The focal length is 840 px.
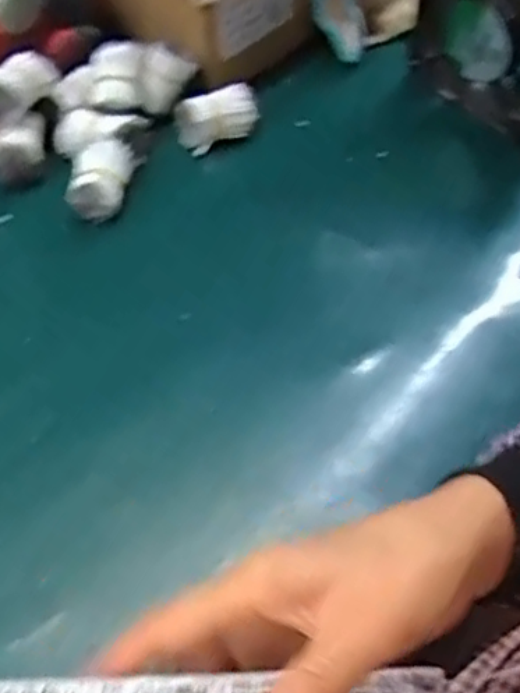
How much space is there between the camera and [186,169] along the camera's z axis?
0.620m

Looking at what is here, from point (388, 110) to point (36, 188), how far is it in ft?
0.869

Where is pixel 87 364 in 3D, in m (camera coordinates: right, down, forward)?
(-0.105, 0.012, 0.523)

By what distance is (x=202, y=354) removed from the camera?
530 millimetres

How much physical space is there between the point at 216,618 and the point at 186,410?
0.735 ft

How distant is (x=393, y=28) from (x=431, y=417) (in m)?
0.351

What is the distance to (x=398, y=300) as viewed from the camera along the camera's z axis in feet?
1.810

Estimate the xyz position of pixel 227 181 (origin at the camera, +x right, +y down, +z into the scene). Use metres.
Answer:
(-0.021, -0.115, 0.609)

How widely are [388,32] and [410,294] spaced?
0.247 meters

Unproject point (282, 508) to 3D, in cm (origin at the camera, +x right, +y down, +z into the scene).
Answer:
(1.3, 8.9, 45.7)

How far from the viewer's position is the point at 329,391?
0.502m

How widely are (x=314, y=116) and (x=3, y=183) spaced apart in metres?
0.230

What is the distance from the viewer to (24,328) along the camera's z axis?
0.530 m

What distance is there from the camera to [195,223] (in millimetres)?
586

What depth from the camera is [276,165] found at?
61.9 centimetres

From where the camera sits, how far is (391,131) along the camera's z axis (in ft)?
2.080

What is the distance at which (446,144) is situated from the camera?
2.073 ft

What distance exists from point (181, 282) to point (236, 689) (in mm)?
317
